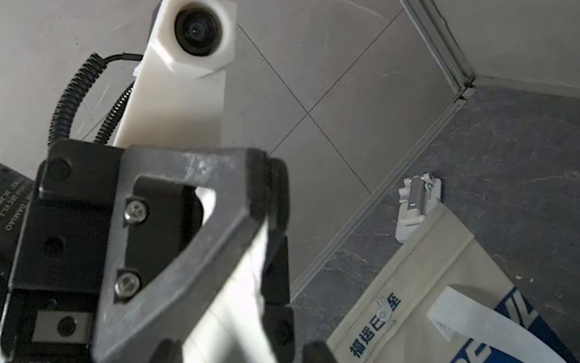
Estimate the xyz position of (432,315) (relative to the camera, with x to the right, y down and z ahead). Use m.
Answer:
(0.103, 0.089, 0.344)

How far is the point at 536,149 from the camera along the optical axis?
0.66m

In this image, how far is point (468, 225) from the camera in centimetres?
65.3

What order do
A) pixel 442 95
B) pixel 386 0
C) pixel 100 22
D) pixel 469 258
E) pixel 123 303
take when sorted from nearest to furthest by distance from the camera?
pixel 123 303 → pixel 469 258 → pixel 100 22 → pixel 386 0 → pixel 442 95

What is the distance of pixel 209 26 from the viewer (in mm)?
166

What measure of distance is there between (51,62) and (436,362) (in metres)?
0.59

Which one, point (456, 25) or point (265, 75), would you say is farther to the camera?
point (456, 25)

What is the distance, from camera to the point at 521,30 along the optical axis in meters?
0.69

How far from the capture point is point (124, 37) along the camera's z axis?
61.6 cm

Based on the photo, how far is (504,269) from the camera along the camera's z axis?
0.58 metres

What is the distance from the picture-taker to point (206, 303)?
9.4 cm

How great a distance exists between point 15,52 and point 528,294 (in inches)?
28.91

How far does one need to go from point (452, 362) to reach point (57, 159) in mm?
325

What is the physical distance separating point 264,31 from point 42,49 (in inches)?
13.89

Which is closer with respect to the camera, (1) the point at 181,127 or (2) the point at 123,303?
(2) the point at 123,303

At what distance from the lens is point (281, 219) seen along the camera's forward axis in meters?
0.09

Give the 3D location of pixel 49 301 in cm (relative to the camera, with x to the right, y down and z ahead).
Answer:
(-7.8, 3.6, 13.7)

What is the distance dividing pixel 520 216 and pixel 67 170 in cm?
61.1

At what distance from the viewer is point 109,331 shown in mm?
118

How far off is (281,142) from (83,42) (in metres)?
0.37

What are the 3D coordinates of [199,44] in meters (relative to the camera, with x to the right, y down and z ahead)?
(-0.038, -0.053, 0.166)

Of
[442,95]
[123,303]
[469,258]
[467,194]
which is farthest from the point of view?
[442,95]

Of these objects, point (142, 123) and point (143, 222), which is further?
point (142, 123)
